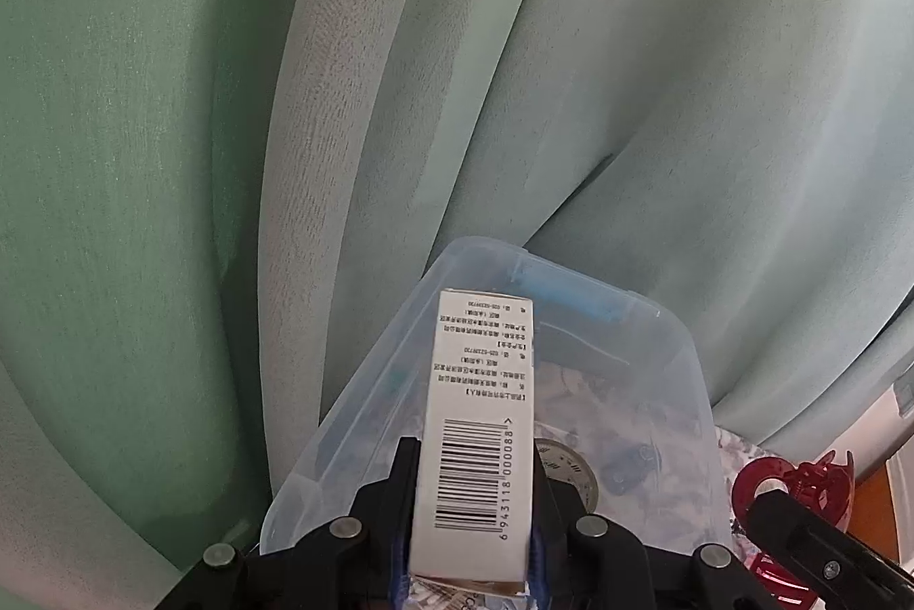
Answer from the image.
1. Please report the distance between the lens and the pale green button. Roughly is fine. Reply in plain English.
I can't spot any pale green button.
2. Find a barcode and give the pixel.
(472, 477)
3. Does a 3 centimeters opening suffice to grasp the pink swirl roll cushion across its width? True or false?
I don't see the pink swirl roll cushion anywhere in the frame.
